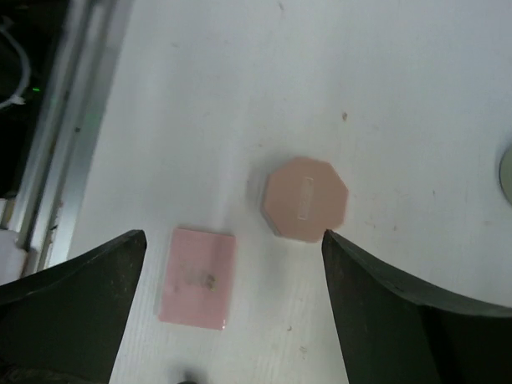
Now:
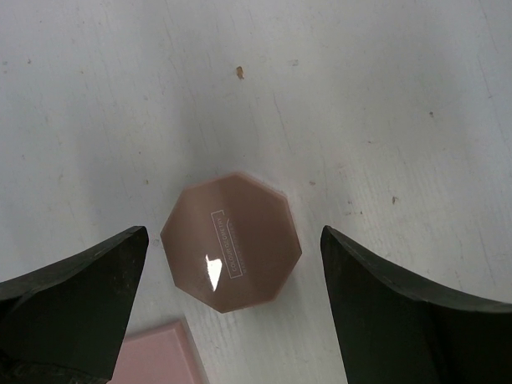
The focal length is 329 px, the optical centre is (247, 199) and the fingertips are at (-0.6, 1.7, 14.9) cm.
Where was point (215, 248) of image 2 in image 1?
[297, 196]
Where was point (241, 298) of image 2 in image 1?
[296, 233]
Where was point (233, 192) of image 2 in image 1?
[322, 171]
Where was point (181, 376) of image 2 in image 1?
[221, 270]
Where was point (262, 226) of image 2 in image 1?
[329, 197]
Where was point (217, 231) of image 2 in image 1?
[303, 187]
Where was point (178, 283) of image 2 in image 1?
[263, 203]
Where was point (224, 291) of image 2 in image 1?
[288, 223]
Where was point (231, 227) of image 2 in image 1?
[312, 190]
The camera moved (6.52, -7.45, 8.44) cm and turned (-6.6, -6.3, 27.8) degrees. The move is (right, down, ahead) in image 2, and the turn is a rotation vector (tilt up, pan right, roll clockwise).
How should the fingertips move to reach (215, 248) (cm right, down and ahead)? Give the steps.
Match in image 1: (297, 196)
Lens distortion: small
Corrected for the turn = (297, 196) rotated by (6.6, 6.3, -27.8) degrees = (318, 126)
Shift in y = 126 - 248 = -122 px
Pixels from centre = 126 - 199 = -73 px
Depth = (focal length * move down - pixels from centre * move ahead) / shift = (329 * (-7.45) - (-73) * 8.44) / (-122) = (-2451.05 - (-616.12)) / (-122) = -1834.93 / (-122) = 15.0 cm
Right of the camera = (x - centre x) * depth / focal length = (215 - 247) * 15.0 / 329 = -1.5 cm
Down from the camera = (y - centre y) * depth / focal length = (248 - 199) * 15.0 / 329 = 2.2 cm
Offset = (right, down, depth) - fingertips = (-1.5, 2.2, 15.0) - (-0.6, 1.7, 14.9) = (-0.9, 0.5, 0.1) cm
Would the fingertips close on that exact spot? yes
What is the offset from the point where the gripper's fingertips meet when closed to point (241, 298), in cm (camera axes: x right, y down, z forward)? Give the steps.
Match in image 1: (296, 233)
Lens distortion: small
Corrected for the turn = (296, 233) rotated by (6.6, 6.3, -27.8) degrees = (334, 161)
Shift in y = 161 - 298 = -137 px
Pixels from centre = 161 - 199 = -38 px
Depth = (focal length * move down - pixels from centre * move ahead) / shift = (329 * (-7.45) - (-38) * 8.44) / (-137) = (-2451.05 - (-320.72)) / (-137) = -2130.33 / (-137) = 15.5 cm
Right of the camera = (x - centre x) * depth / focal length = (241 - 247) * 15.5 / 329 = -0.3 cm
Down from the camera = (y - centre y) * depth / focal length = (298 - 199) * 15.5 / 329 = 4.7 cm
Offset = (right, down, depth) - fingertips = (-0.3, 4.7, 15.5) - (-0.6, 1.7, 14.9) = (0.3, 3.0, 0.6) cm
Would the fingertips close on that exact spot? no
